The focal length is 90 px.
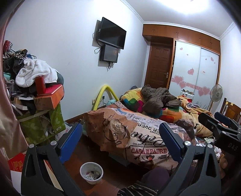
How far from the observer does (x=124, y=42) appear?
5.438 ft

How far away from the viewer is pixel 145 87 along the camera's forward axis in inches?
49.00

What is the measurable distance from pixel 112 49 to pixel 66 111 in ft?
4.14

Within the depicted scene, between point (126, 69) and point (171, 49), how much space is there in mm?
1901

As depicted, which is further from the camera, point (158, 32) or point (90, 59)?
point (158, 32)

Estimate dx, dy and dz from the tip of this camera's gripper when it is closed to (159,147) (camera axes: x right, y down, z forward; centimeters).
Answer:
(27.1, 31.5, 41.0)

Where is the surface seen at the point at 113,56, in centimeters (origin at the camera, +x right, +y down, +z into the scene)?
(-12.3, -74.1, 157.7)

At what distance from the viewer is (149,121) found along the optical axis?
0.82 metres

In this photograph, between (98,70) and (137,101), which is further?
(98,70)

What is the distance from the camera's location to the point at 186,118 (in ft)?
2.69

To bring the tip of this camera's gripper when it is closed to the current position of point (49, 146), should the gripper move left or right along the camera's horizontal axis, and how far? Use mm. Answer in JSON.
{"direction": "left", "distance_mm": 72}

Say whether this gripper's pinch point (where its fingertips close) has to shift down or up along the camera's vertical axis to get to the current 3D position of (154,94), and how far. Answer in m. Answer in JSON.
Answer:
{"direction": "up", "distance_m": 0.070}

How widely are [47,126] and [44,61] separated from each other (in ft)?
1.86

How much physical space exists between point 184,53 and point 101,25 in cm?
221.2

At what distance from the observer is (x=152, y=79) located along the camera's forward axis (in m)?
3.20

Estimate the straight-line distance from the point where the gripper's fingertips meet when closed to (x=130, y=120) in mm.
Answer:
696

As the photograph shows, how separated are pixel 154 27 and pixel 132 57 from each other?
1.35 metres

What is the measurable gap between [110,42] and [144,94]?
3.422ft

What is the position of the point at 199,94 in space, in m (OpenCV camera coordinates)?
(2.171, -0.077, 1.875)

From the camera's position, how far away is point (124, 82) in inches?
90.82

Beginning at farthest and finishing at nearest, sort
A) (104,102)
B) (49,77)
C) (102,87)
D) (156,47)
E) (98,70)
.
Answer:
(156,47) > (104,102) > (102,87) > (98,70) > (49,77)

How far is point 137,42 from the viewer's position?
7.569ft

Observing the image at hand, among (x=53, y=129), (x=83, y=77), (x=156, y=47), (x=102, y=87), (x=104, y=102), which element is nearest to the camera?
(x=53, y=129)

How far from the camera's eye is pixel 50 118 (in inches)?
22.39

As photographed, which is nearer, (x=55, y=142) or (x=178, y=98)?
(x=55, y=142)

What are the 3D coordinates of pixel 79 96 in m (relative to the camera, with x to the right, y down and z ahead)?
(-0.627, -0.013, 1.325)

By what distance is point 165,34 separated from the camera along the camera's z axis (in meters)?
2.03
